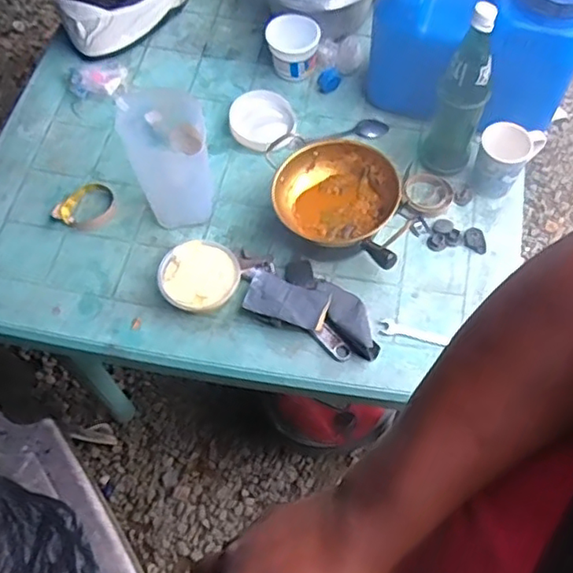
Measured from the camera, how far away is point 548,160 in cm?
183.5

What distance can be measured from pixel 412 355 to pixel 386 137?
406mm

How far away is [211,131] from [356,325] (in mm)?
444

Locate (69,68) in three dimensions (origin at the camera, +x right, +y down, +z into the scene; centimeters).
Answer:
(-37.8, -38.2, 112.5)

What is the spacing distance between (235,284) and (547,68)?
0.569m

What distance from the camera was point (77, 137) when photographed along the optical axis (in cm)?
107.3

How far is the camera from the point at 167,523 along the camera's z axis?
1415mm

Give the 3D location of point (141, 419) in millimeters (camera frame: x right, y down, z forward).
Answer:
(-358, 334, 1526)

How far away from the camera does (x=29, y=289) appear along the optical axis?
936mm

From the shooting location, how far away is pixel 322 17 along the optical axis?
3.536ft

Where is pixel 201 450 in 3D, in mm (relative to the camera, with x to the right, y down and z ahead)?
(-208, 405, 1490)

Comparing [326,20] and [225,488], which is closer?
[326,20]

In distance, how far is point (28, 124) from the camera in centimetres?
108.1

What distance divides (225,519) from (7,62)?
62.98 inches

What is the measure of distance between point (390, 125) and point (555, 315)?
803 mm

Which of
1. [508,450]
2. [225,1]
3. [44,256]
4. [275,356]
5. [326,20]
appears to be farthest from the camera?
[225,1]

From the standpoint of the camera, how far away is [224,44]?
1.167 metres

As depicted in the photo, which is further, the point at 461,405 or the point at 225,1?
the point at 225,1

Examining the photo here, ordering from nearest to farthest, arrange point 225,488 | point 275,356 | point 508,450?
point 508,450, point 275,356, point 225,488

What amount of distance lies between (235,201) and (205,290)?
0.191 m

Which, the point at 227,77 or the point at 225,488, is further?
the point at 225,488

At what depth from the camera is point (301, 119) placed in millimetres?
1084

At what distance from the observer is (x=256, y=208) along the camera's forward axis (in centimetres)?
99.6
